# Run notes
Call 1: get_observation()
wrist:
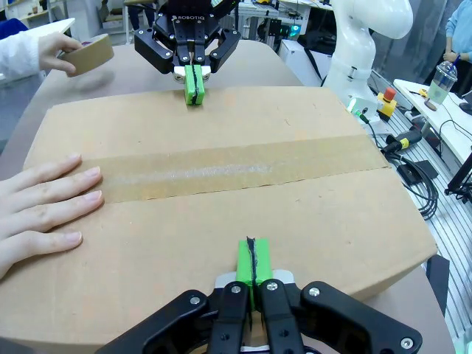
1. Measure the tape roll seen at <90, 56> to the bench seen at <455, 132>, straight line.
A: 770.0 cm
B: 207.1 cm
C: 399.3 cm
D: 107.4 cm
D
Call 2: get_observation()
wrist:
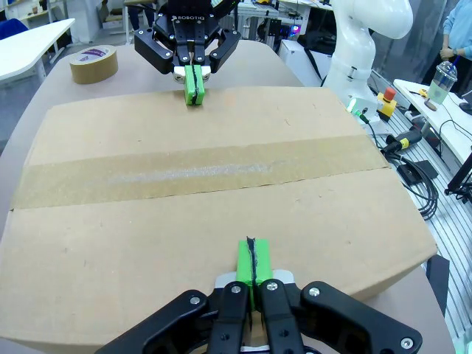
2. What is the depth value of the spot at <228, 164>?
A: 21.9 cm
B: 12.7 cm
A
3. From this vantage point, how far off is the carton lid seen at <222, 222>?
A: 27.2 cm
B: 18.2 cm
B
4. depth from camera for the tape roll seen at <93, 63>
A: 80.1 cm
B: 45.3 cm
B
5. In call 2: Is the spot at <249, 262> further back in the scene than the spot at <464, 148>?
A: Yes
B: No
B
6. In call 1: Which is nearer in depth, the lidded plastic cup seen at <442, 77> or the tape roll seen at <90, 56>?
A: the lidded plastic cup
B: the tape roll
B
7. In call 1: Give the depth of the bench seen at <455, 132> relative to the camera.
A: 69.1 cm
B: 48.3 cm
A
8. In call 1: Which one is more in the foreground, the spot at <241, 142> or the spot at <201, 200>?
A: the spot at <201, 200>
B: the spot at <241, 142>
A
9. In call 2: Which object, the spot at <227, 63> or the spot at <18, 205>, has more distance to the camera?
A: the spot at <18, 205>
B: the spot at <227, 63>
B
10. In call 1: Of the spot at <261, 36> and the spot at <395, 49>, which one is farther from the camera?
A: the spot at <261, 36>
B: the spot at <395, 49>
B
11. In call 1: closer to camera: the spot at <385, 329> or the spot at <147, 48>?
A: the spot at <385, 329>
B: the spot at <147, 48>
A
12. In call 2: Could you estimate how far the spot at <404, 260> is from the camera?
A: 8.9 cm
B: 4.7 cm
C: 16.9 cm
C
